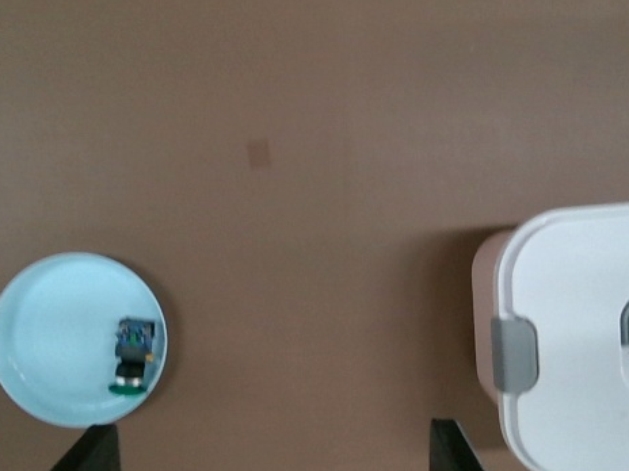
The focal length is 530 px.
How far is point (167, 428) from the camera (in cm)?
57.9
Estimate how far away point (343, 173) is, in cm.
58.3
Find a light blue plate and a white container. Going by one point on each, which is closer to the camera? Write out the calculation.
Light blue plate: pixel (54, 320), depth ~ 56.5 cm
White container: pixel (609, 344), depth ~ 45.4 cm
Depths: 45.4 < 56.5
Closer to the camera: white container
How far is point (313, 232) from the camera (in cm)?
58.3
